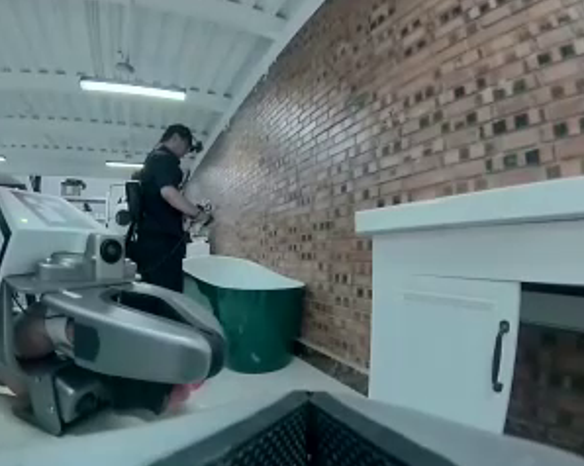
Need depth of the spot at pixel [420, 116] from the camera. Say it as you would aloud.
one hundred eleven centimetres
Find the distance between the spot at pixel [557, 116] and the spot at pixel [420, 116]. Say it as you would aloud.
fifty-four centimetres
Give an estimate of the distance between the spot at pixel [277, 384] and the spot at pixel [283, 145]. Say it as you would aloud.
one hundred sixty-six centimetres
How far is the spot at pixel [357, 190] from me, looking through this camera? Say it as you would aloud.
one hundred forty-five centimetres
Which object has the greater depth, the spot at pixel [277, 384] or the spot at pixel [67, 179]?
the spot at pixel [67, 179]
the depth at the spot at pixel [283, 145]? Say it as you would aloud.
two hundred twenty-three centimetres
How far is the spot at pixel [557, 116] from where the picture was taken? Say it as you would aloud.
sixty-four centimetres
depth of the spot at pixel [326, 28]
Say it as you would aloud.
one hundred seventy-seven centimetres
